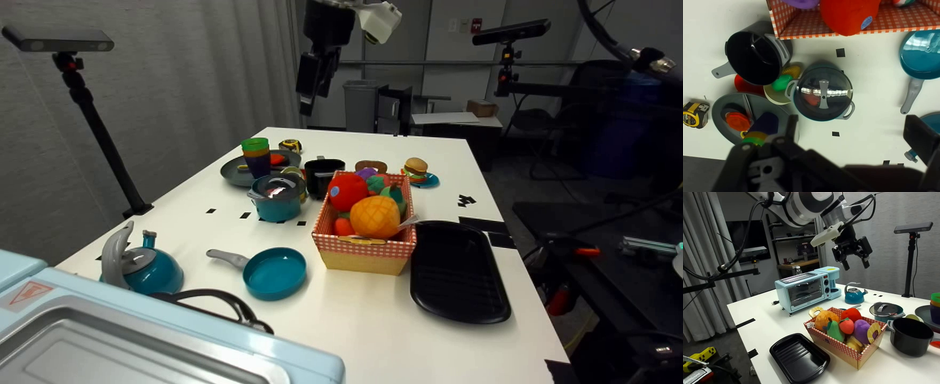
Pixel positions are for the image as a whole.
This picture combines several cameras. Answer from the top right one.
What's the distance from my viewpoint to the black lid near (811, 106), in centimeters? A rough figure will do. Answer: approximately 42 cm
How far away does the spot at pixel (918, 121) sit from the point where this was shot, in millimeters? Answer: approximately 140 mm
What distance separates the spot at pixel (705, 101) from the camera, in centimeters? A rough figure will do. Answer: approximately 58 cm
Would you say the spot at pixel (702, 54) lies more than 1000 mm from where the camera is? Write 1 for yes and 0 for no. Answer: 0
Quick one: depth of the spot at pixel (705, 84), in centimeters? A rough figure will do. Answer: approximately 54 cm
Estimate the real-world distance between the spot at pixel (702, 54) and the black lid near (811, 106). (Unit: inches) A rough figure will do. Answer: approximately 12 in
